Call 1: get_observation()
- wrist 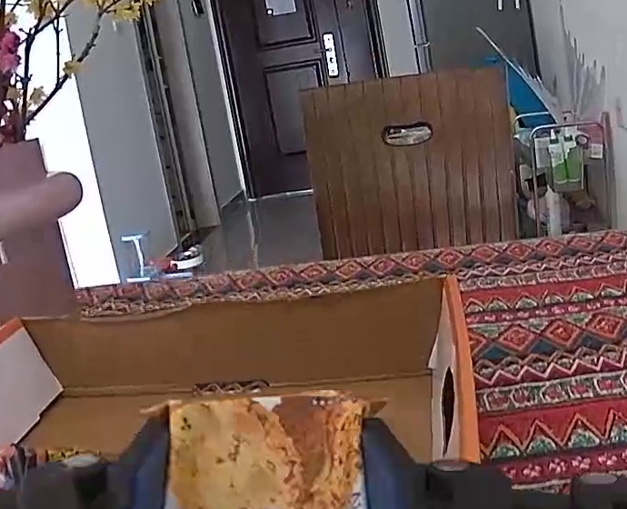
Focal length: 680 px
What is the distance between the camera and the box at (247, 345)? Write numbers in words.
Forty-six centimetres
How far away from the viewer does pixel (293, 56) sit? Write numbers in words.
Four hundred seventy-six centimetres
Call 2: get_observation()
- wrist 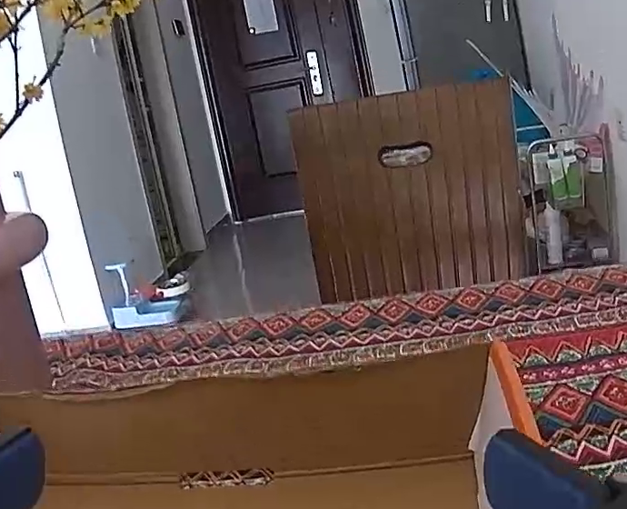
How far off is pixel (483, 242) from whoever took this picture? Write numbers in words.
One hundred sixteen centimetres
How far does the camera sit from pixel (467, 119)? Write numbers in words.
One hundred twelve centimetres
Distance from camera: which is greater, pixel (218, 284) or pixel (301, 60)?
Pixel (301, 60)
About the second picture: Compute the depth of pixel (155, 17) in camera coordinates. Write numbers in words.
Three hundred ninety-three centimetres
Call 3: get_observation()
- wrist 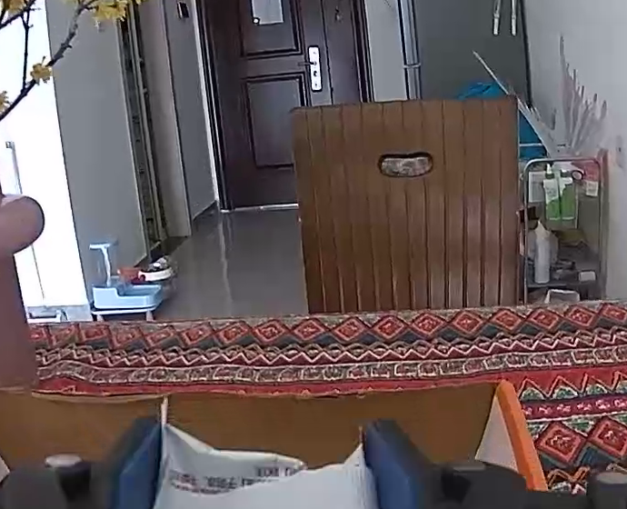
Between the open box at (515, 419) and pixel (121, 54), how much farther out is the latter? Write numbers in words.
Three hundred twelve centimetres
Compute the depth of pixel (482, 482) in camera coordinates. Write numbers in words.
Nine centimetres
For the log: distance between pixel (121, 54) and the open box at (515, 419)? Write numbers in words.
Three hundred fifty-one centimetres
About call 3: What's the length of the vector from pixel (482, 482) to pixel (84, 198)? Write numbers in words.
Three hundred four centimetres
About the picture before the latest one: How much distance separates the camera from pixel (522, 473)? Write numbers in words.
Eleven centimetres
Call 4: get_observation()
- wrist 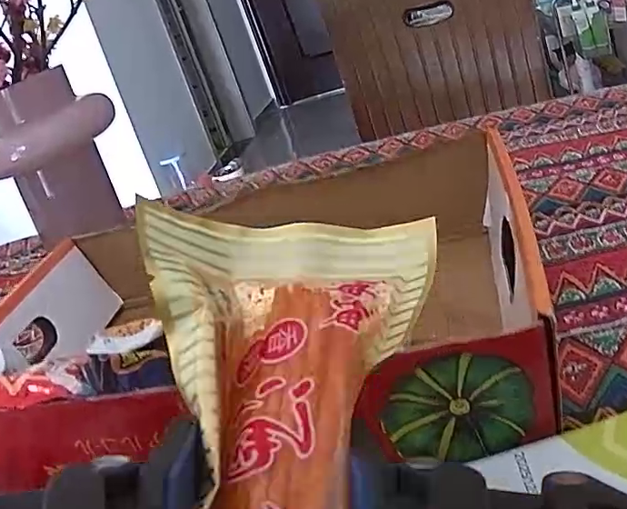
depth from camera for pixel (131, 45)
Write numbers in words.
Three hundred six centimetres
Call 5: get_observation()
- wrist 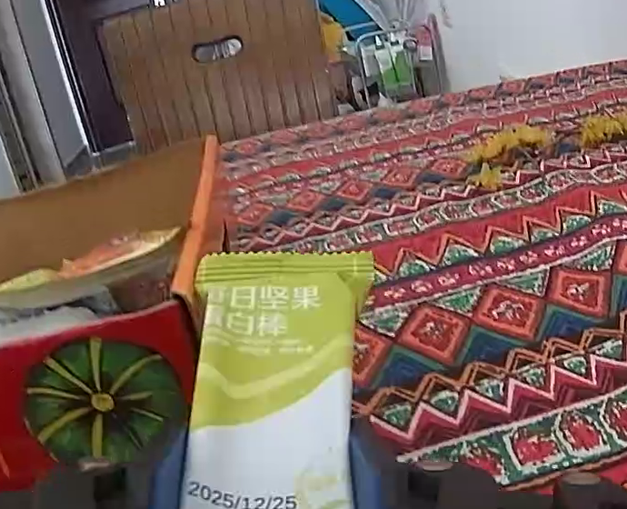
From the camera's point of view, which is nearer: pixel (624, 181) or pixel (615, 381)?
Pixel (615, 381)
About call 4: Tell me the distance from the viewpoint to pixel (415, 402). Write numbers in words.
Twenty-five centimetres
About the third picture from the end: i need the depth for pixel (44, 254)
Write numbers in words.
Two hundred eighty-four centimetres
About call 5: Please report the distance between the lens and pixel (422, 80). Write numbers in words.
Two hundred eleven centimetres
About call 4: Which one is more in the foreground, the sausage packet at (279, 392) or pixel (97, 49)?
The sausage packet at (279, 392)
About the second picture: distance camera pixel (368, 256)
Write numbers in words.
One hundred nineteen centimetres
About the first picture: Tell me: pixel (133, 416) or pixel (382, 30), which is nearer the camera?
Pixel (133, 416)
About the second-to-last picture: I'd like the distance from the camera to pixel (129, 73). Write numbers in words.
Three hundred centimetres
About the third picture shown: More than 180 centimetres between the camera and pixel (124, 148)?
Yes
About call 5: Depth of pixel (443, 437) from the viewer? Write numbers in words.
Twenty-three centimetres
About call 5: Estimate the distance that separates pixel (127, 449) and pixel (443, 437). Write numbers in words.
Eleven centimetres
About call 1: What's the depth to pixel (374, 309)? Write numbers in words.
Forty-four centimetres
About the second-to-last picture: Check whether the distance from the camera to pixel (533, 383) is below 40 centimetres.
Yes
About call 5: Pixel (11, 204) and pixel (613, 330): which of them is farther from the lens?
Pixel (11, 204)
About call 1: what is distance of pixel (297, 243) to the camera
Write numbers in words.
Three hundred seventy centimetres
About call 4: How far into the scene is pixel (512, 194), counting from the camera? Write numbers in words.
Thirty-two centimetres
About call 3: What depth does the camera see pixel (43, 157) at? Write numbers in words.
Two hundred seventy-two centimetres
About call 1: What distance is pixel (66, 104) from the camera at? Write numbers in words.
Two hundred eighty-one centimetres
